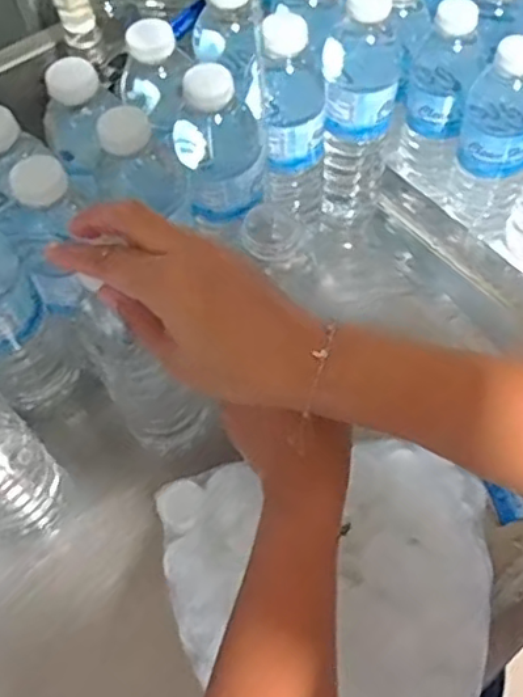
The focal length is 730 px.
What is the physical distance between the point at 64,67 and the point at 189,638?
1.203 feet

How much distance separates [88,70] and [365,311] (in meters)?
0.287

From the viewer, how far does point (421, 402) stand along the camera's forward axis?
13.76 inches

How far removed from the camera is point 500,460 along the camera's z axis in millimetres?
350

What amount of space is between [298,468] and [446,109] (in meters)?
0.364

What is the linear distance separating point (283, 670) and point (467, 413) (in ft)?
0.471

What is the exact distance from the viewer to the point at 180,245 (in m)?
0.347

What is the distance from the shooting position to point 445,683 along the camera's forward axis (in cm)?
40.5

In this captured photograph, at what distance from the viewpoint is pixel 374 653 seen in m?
0.407

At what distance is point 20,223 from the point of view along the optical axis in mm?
495

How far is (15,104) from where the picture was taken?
67.0 cm

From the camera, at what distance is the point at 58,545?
567 millimetres

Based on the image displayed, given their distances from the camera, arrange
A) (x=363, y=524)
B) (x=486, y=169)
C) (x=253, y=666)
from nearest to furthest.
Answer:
(x=253, y=666), (x=363, y=524), (x=486, y=169)

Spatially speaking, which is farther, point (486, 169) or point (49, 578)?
point (486, 169)

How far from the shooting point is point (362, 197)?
64.7cm

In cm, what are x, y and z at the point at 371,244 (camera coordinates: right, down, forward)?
(9.9, -9.3, 65.0)

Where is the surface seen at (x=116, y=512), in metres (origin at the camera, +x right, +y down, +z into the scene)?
(-0.115, 0.130, 0.587)

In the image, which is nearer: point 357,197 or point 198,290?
point 198,290

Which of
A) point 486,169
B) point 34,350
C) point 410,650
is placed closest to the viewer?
point 410,650

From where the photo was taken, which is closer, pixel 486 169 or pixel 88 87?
pixel 88 87

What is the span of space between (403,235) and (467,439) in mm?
335

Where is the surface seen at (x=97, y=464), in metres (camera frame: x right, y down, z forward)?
(-0.129, 0.092, 0.587)

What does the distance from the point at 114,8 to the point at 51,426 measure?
13.49 inches
